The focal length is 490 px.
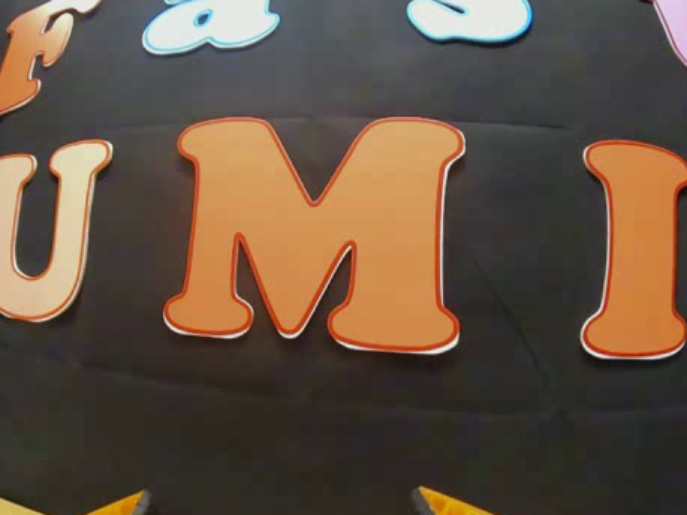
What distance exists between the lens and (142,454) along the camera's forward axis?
0.50 m

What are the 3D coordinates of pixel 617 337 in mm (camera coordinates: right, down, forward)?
(296, 89, 442)

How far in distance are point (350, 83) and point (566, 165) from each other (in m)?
0.27

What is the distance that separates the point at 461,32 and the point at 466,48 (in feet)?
0.10

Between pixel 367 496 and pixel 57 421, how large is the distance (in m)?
0.42

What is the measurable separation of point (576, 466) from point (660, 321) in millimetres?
201

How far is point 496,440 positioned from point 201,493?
0.35 metres

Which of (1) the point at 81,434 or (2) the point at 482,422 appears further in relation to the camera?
(1) the point at 81,434

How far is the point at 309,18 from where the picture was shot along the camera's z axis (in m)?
0.57

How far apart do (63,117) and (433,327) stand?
615mm

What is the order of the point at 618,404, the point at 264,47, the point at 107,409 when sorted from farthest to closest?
the point at 264,47
the point at 107,409
the point at 618,404

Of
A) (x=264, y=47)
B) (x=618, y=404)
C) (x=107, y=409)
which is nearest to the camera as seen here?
(x=618, y=404)

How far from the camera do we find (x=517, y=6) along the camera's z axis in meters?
0.53

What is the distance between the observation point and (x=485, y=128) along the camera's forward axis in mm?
498

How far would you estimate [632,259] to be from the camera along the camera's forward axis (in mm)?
452

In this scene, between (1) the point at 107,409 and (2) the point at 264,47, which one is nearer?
(1) the point at 107,409

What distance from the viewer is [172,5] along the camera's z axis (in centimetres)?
61.8

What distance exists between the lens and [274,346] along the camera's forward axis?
488mm

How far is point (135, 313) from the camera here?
1.697ft

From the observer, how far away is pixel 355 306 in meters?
0.48

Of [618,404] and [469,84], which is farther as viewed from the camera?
[469,84]

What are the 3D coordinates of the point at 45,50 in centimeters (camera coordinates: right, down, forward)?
(-51.1, -44.0, 65.1)

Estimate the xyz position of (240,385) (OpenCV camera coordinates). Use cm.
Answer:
(-11.1, 15.8, 48.9)
